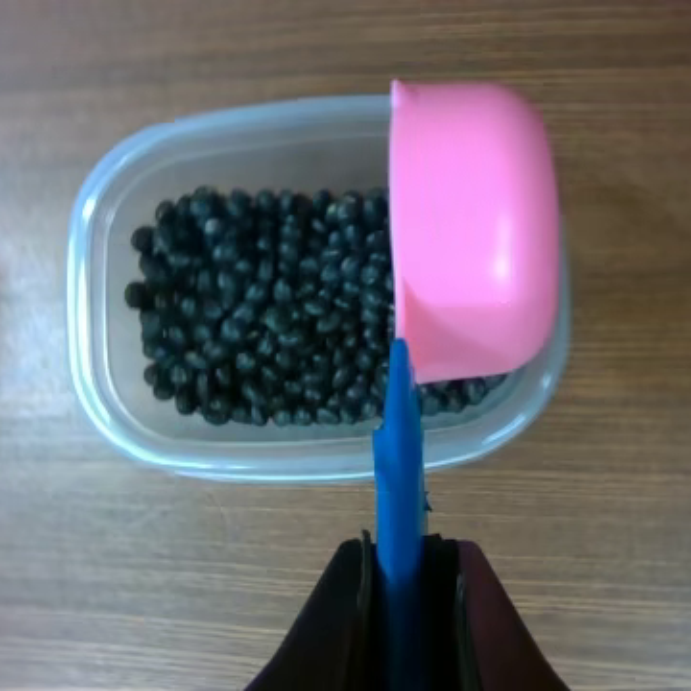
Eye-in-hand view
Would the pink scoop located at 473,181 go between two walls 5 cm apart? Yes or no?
Yes.
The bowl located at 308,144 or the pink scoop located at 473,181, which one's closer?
The pink scoop.
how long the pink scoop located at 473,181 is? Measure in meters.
Approx. 0.066 m.
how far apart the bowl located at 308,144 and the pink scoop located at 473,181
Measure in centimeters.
Approx. 10.2 cm.
